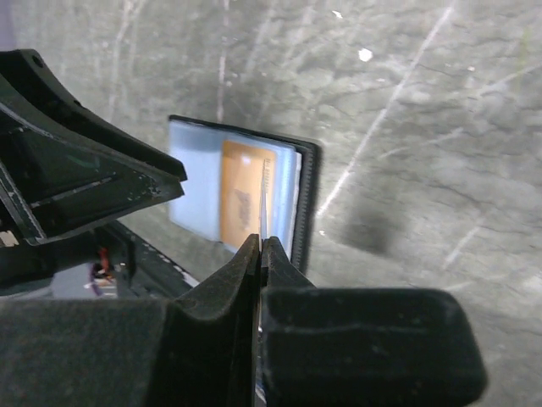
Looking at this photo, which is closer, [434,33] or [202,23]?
[434,33]

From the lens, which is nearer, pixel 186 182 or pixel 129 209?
pixel 129 209

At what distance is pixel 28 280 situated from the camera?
14.98 inches

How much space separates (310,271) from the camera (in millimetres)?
244

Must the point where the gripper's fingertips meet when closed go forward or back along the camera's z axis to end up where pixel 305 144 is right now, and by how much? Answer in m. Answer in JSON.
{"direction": "forward", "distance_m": 0.069}

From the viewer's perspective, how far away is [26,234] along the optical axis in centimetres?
18.3

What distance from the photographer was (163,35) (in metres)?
0.295

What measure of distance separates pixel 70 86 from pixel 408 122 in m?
0.451

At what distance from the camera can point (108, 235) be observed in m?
0.438

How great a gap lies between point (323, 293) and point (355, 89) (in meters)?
0.181

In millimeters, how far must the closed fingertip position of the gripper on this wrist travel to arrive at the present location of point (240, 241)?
119

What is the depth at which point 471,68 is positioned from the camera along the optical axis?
15.6cm

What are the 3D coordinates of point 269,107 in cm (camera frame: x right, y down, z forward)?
(-0.5, -6.7, 23.6)

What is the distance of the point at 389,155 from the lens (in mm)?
189

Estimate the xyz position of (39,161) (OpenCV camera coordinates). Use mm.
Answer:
(-129, -21, 179)

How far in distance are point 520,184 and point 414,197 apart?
4.9 centimetres

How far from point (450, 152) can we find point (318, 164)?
8.0 centimetres

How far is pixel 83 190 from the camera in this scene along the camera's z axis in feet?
0.630

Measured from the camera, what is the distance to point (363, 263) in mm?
214

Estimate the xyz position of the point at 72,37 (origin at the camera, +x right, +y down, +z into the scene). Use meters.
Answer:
(-0.256, -0.204, 0.411)

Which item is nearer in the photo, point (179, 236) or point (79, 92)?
point (179, 236)

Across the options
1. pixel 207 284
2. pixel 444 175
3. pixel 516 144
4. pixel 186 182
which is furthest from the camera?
pixel 186 182

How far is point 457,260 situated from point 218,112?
0.201 metres

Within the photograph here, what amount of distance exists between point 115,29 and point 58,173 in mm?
233

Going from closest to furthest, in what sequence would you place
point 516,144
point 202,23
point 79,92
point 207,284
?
point 207,284, point 516,144, point 202,23, point 79,92

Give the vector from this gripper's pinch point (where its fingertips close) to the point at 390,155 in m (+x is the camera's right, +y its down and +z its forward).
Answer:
(0.068, -0.043, 0.039)

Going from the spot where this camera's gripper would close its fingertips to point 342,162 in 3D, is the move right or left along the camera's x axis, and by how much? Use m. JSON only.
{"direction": "right", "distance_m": 0.044}
